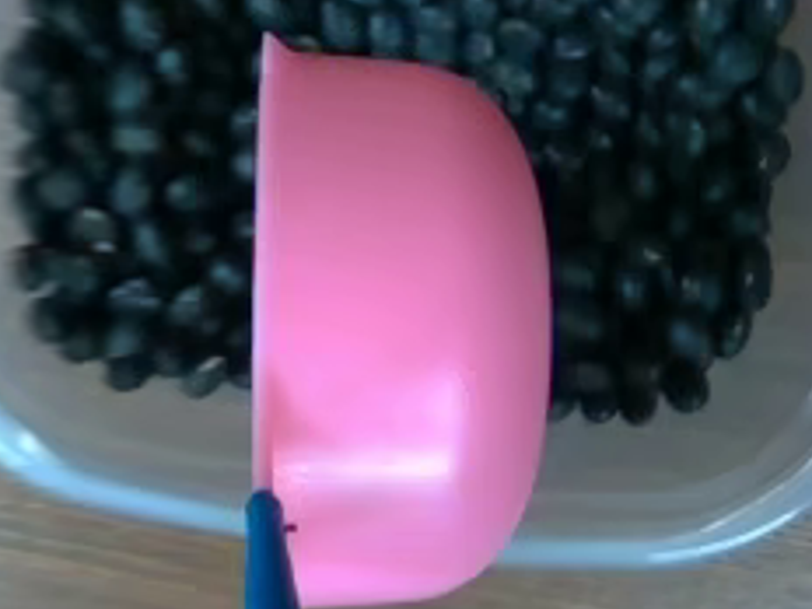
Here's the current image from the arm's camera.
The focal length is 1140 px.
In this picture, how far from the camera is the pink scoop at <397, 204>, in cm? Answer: 13.0
